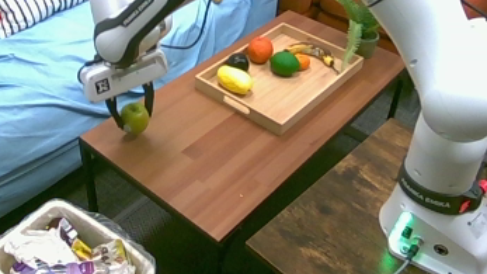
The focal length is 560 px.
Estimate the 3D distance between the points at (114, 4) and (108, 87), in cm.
19.8
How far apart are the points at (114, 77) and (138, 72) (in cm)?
5.7
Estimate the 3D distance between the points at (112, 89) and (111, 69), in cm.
4.8
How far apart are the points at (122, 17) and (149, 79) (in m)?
0.285
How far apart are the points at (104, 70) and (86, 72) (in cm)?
3.9
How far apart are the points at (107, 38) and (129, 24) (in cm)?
5.9
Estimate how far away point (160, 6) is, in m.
0.981
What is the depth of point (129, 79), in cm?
125.7
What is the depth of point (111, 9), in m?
1.145
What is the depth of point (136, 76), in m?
1.264
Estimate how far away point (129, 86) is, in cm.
126.4
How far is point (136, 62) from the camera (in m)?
1.252
